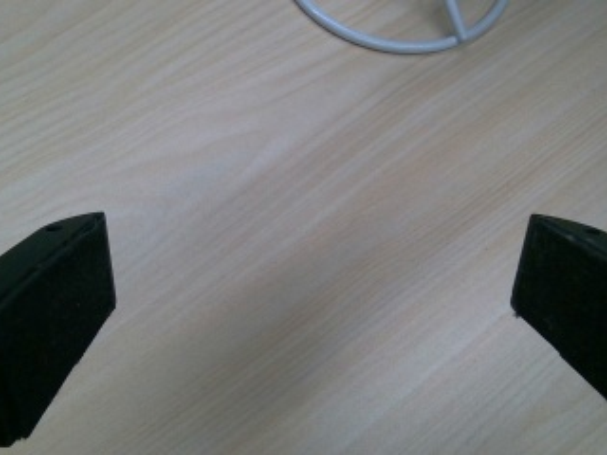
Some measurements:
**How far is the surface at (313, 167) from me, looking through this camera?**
approx. 19.5 cm

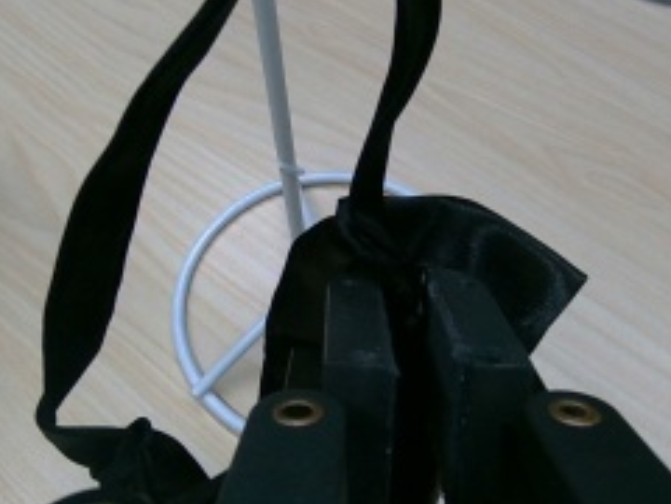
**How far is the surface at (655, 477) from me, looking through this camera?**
approx. 5.7 cm

